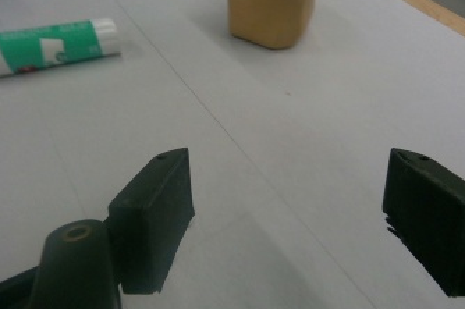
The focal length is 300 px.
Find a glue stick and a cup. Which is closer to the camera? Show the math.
Glue stick: at (42, 48), depth ≈ 19.8 cm
Cup: at (270, 13), depth ≈ 23.7 cm
Compare the depths: 19.8 < 23.7
Closer to the camera: glue stick
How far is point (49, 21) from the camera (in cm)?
25.0
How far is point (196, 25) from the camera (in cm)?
27.3
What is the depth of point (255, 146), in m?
0.196
